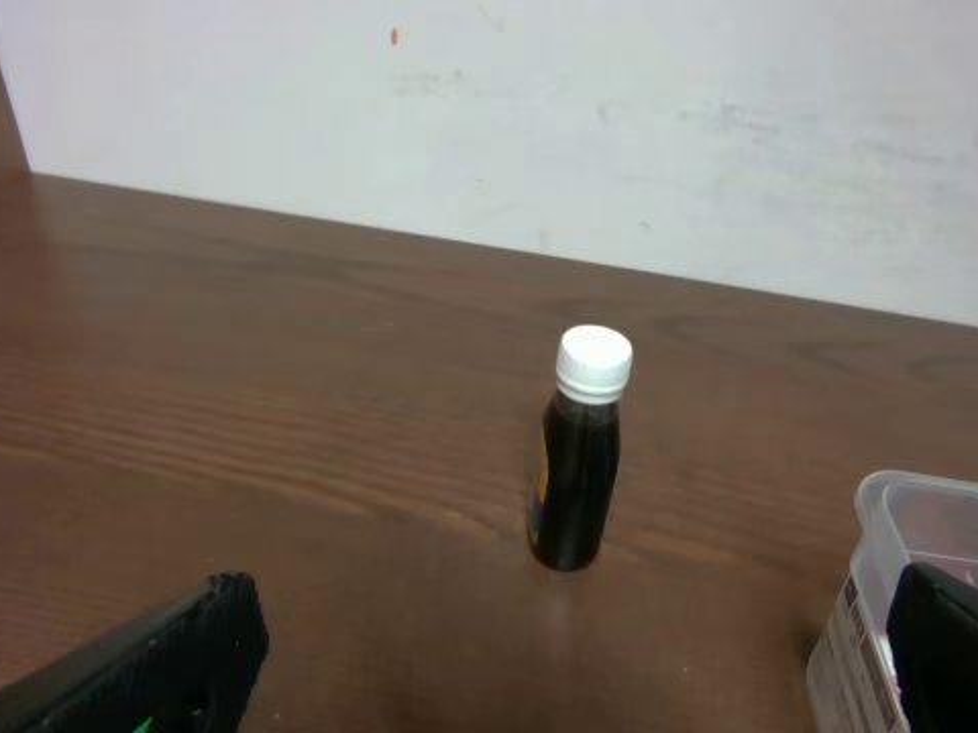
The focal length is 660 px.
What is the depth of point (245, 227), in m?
0.59
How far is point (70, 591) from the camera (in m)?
0.27
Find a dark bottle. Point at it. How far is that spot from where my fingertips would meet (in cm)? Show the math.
Where the fingertips would meet: at (555, 602), depth ≈ 9.5 cm
Dark bottle: at (593, 357), depth ≈ 26.0 cm
Forward = object depth - fingertip depth = 26.0 - 9.5 = 16.5 cm
Right of the fingertips ≈ 1.3 cm
Down from the fingertips ≈ -3.8 cm
Straight-line distance = sqrt(forward^2 + right^2 + down^2) = sqrt(16.5^2 + 1.3^2 + (-3.8)^2) = 17.0 cm
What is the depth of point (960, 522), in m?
0.24
